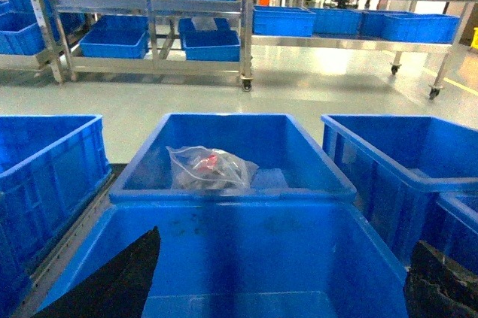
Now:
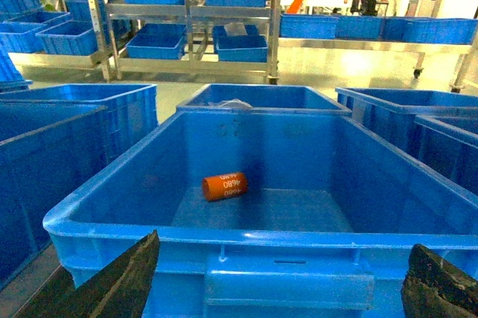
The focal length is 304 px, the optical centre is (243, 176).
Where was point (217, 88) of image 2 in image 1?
[179, 120]
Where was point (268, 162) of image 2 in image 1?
[244, 262]
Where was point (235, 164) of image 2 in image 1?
[199, 268]
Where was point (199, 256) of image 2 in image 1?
out of view
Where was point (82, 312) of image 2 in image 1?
on the gripper
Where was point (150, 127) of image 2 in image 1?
[95, 173]
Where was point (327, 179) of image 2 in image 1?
[323, 278]
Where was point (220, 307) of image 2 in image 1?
out of view
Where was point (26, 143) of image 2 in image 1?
out of view
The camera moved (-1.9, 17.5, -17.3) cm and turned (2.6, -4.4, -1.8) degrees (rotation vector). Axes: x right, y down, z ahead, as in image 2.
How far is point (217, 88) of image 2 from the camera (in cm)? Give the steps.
Same point in image 1: (179, 120)
Lens distortion: small
With the camera's turn undone = (179, 120) rotated by (-2.6, 4.4, 1.8) degrees = (205, 133)
Parallax in y = 133 - 88 = 45 px
Pixels from centre = 133 - 176 = -43 px
Depth = (focal length × move down - pixels from centre × move ahead) / parallax = (304 × 17.5 - (-43) × (-17.3)) / 45 = (5320 - 743.9) / 45 = 4576.1 / 45 = 101.7 cm
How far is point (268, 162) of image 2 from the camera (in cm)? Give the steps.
Same point in image 1: (244, 262)
Lens distortion: small
With the camera's turn undone = (244, 262) rotated by (-2.6, 4.4, 1.8) degrees = (265, 278)
Parallax in y = 278 - 162 = 116 px
Pixels from centre = 278 - 176 = 102 px
Depth = (focal length × move down - pixels from centre × move ahead) / parallax = (304 × 17.5 - 102 × (-17.3)) / 116 = (5320 - (-1764.6)) / 116 = 7084.6 / 116 = 61.1 cm
